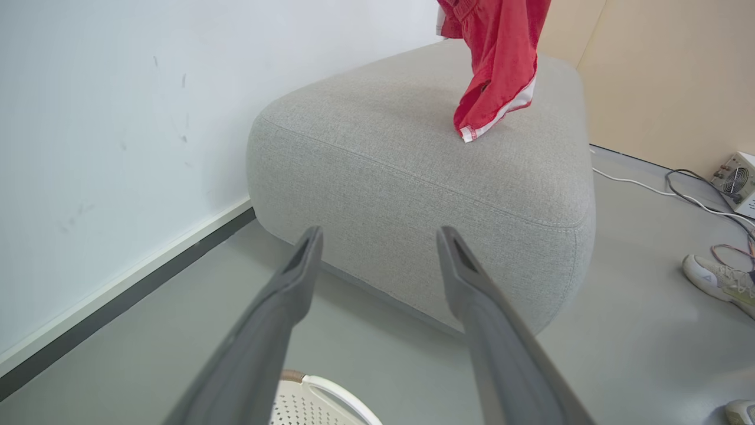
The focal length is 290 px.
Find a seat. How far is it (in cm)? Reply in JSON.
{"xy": [413, 177], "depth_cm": 37.2}
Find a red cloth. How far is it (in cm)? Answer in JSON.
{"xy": [501, 59], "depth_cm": 33.1}
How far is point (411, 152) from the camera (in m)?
0.383
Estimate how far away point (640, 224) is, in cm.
88.0
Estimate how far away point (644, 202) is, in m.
0.975
